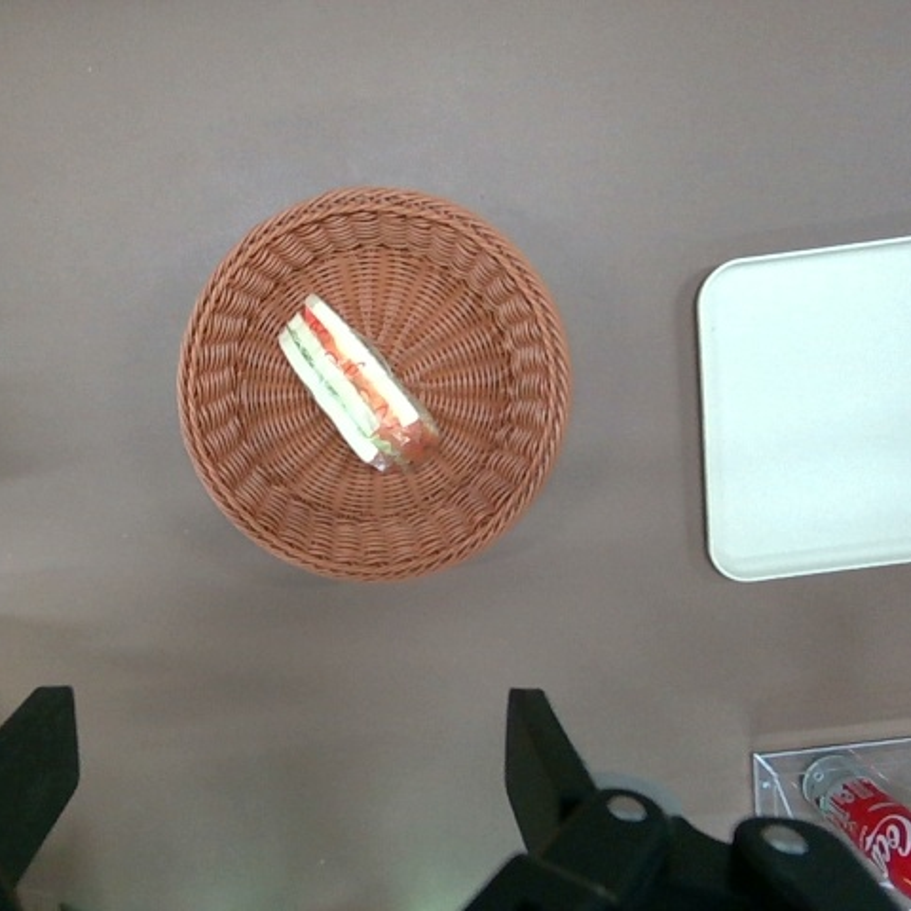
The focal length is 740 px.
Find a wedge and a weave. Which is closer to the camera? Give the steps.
Wedge: pixel (352, 380), depth ≈ 50.5 cm
Weave: pixel (236, 458), depth ≈ 58.9 cm
Depths: 50.5 < 58.9
Closer to the camera: wedge
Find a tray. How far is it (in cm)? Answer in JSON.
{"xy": [832, 407], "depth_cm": 59.6}
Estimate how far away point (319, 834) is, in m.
0.679
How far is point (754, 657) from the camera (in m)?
0.639
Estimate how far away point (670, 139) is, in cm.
56.5
